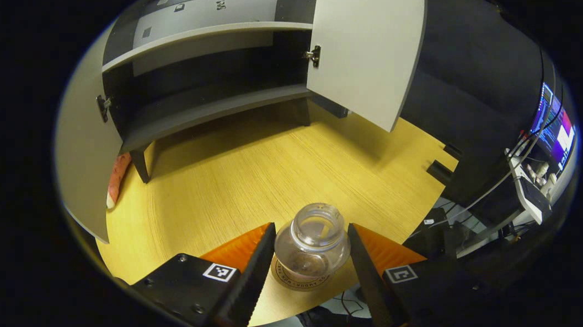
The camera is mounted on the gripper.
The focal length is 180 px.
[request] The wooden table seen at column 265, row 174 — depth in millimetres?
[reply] 343 millimetres
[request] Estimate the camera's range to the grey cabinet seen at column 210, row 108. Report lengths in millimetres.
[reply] 310 millimetres
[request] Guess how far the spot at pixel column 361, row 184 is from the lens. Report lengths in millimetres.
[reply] 316 millimetres
